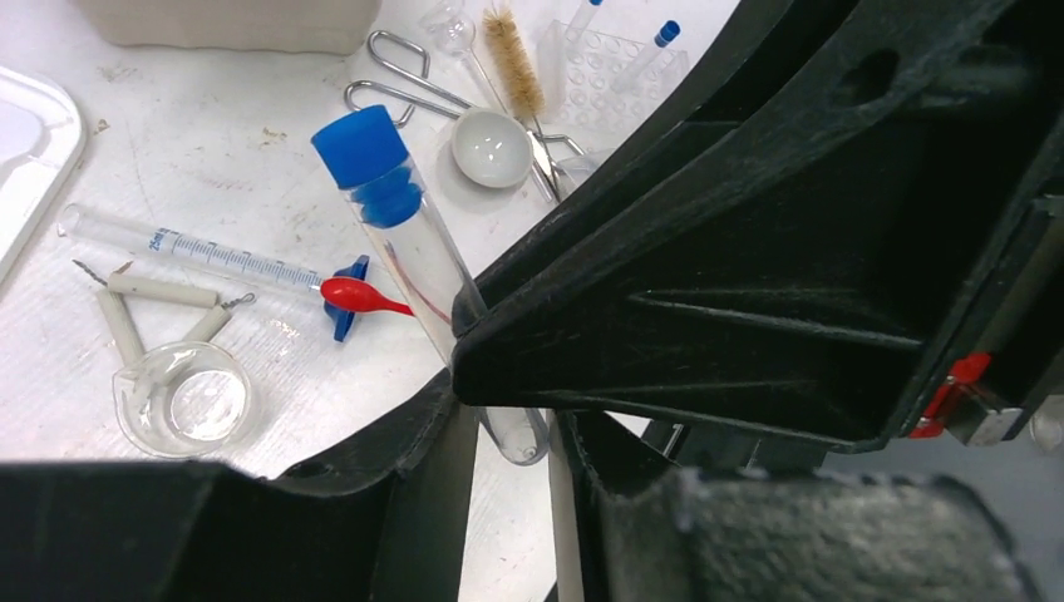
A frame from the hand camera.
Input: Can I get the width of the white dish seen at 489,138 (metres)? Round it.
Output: ~0.06 metres.
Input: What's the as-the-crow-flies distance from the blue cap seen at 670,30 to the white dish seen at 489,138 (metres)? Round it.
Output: ~0.16 metres.
